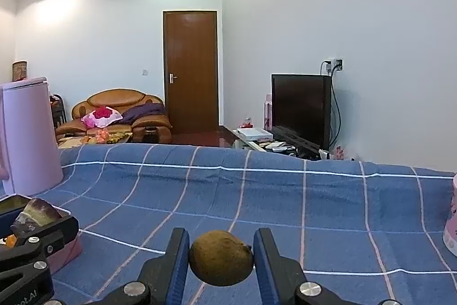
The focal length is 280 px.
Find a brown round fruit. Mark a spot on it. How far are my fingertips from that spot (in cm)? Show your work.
Where the fingertips would meet: at (220, 240), depth ≈ 12.9 cm
Brown round fruit: at (221, 258), depth ≈ 10.8 cm
Forward = object depth - fingertip depth = 10.8 - 12.9 = -2.1 cm
Right of the fingertips ≈ 0.0 cm
Down from the fingertips ≈ 0.2 cm
Straight-line distance = sqrt(forward^2 + right^2 + down^2) = sqrt((-2.1)^2 + 0.0^2 + 0.2^2) = 2.1 cm
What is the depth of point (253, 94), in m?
3.101
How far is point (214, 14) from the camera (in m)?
4.119
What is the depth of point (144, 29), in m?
3.917
